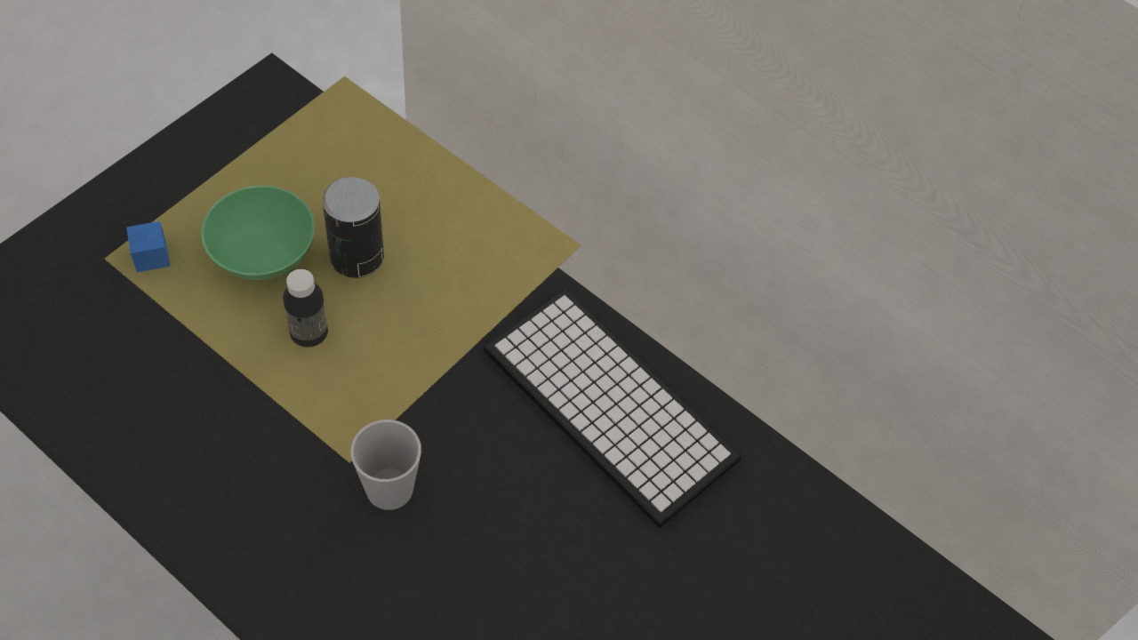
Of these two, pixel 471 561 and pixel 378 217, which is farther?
pixel 378 217

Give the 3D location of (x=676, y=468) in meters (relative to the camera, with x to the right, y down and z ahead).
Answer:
(0.121, 0.167, 1.575)

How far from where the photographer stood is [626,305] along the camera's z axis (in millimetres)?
2208

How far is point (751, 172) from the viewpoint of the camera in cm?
177.7

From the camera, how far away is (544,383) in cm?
162.4

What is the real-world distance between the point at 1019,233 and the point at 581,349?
1.674 ft

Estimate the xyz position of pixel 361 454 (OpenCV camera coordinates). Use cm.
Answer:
(-22.4, 14.5, 151.0)

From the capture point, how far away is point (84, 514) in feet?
7.823

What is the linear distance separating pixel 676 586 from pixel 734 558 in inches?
2.93

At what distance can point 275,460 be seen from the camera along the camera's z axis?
1567 mm

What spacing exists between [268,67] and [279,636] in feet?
2.631

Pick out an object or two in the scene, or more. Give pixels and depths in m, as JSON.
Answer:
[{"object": "cube", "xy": [148, 246], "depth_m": 1.663}, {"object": "can", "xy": [353, 227], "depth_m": 1.614}]

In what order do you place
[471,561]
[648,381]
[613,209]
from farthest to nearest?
[613,209]
[648,381]
[471,561]

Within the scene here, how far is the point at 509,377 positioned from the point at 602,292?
0.616 meters

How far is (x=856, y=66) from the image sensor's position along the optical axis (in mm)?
1531

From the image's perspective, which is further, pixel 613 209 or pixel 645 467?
pixel 613 209

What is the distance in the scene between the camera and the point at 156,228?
66.06 inches

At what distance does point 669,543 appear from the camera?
5.062 ft
